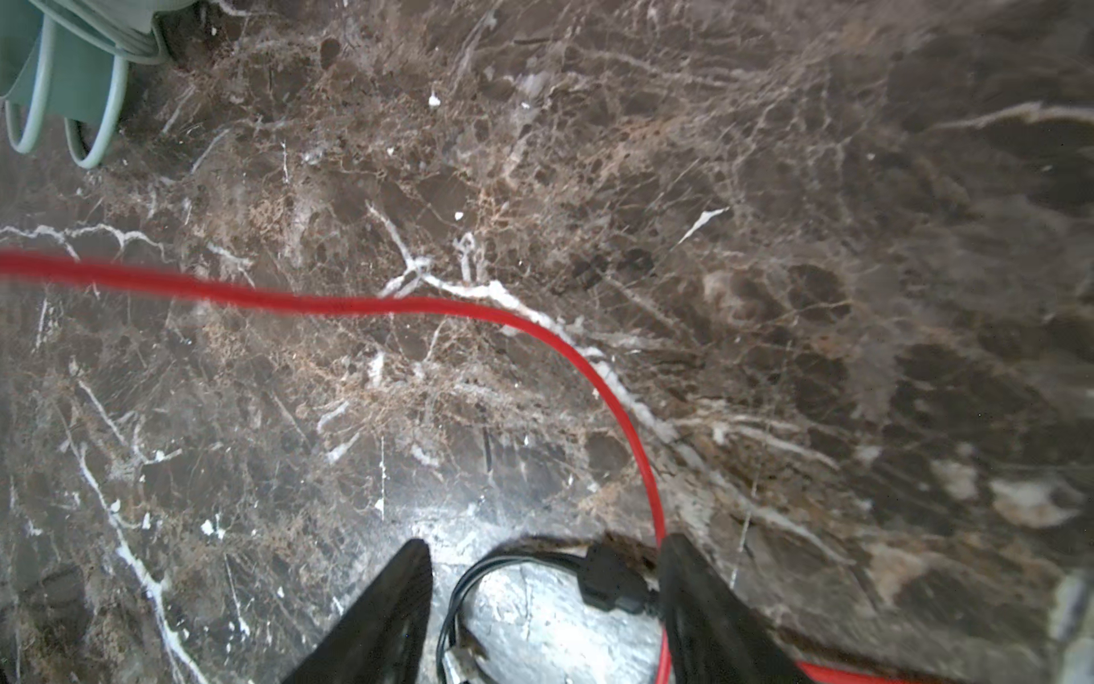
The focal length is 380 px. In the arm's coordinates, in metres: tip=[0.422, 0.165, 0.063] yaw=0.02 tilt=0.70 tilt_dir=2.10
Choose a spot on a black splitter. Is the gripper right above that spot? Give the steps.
Black splitter: pixel (610, 583)
Spot straight below the gripper: (592, 502)
Gap right in the image ≈ 0.009 m
Gap up in the image ≈ -0.020 m
Image right, in the arm's axes = (cos(yaw), sin(yaw)) = (cos(0.02), sin(0.02)) = (1.000, 0.020)
Image up, in the arm's axes = (-sin(yaw), cos(yaw)) = (-0.020, 1.000)
Move = gap right × image right + gap up × image up = 0.009 × (1.000, 0.020) + (-0.020) × (-0.020, 1.000) = (0.009, -0.020) m
Target = tip + move = (0.422, 0.165) + (0.009, -0.020) = (0.431, 0.145) m
Distance to move = √(0.009² + (-0.020)²) = 0.022 m
Lined up (within 0.02 m)? 0.022 ≥ 0.02, so no
